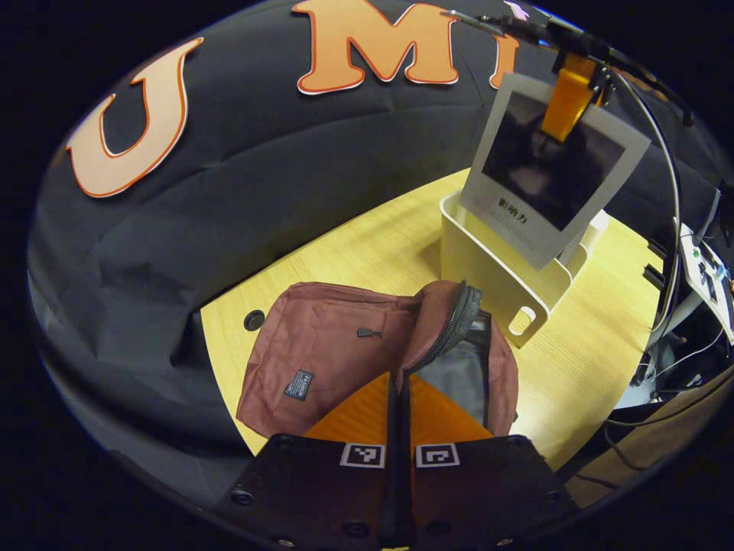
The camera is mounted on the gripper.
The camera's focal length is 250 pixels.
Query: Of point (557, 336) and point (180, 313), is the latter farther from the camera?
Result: yes
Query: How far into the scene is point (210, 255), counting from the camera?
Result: 455 millimetres
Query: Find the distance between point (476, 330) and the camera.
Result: 338 millimetres
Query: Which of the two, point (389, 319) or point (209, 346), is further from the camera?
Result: point (209, 346)
